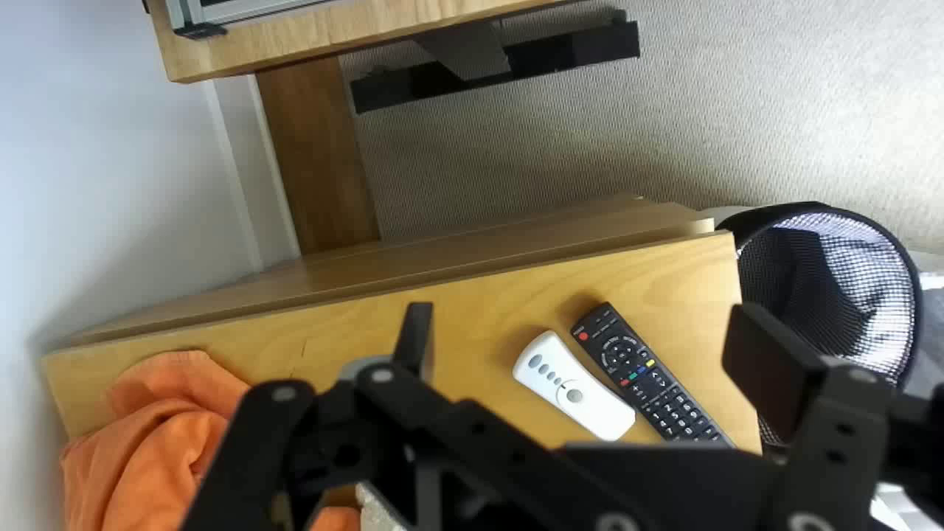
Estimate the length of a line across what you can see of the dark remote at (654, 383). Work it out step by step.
Actual span ≈ 5.0 cm
Opposite edges: (630, 405), (669, 371)
Span in pixels = √((669 − 630)² + (405 − 371)²) = 52 px
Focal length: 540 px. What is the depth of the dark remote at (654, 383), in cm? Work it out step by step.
Depth = focal length × actual span / span in pixels = 540 × 5.0 / 52 = 51.9 cm
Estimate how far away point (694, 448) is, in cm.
9.7
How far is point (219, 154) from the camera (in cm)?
110.0
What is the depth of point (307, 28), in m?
0.50
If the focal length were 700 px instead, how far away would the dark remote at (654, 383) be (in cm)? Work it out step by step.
Depth = focal length × actual span / span in pixels = 700 × 5.0 / 52 = 67.3 cm
